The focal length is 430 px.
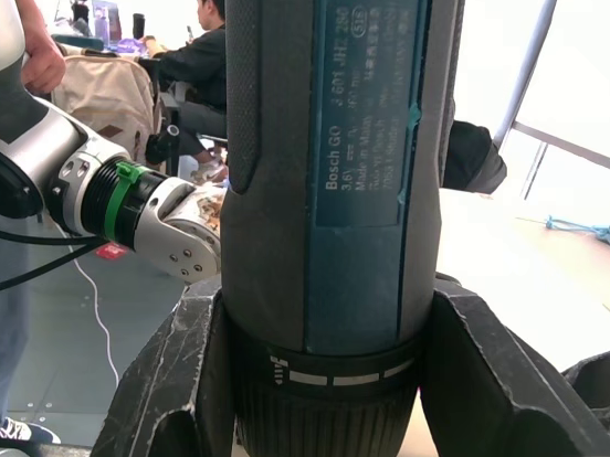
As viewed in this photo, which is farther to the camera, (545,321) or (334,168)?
(545,321)

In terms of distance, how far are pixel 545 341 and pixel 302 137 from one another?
364 millimetres

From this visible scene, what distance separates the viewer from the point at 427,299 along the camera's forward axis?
0.241 feet

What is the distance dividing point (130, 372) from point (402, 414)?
5.0 centimetres

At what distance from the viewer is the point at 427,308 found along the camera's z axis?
0.075 m

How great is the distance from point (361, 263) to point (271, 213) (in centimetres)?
1.5

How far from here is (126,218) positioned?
10.42 inches

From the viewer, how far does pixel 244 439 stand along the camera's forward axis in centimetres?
8.8

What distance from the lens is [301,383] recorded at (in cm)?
7.1

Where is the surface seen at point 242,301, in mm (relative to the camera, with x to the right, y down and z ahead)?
(-10, 12, 72)

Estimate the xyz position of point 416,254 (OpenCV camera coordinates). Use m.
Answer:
(0.017, 0.004, 0.068)

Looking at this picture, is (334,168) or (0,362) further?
(0,362)

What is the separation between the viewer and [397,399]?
77 millimetres

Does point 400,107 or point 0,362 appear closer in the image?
point 400,107

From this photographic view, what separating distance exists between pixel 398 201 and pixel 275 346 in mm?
30

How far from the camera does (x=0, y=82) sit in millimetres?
232

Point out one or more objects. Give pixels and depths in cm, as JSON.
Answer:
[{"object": "screwdriver", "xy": [340, 241], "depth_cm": 6.3}]

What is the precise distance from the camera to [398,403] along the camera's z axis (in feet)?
0.256
